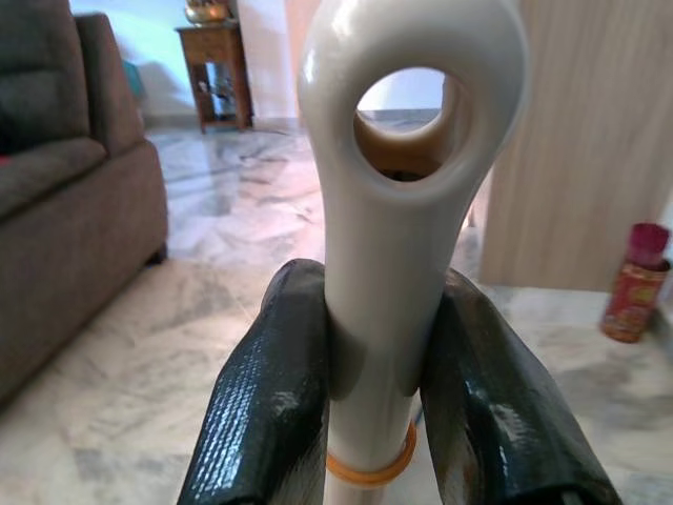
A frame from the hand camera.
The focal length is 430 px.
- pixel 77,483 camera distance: 88.8 centimeters
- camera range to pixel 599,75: 102.4 centimeters
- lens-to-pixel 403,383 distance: 8.6 centimeters
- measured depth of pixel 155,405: 102.7 centimeters
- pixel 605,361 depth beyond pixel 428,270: 99.3 centimeters
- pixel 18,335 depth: 96.5 centimeters
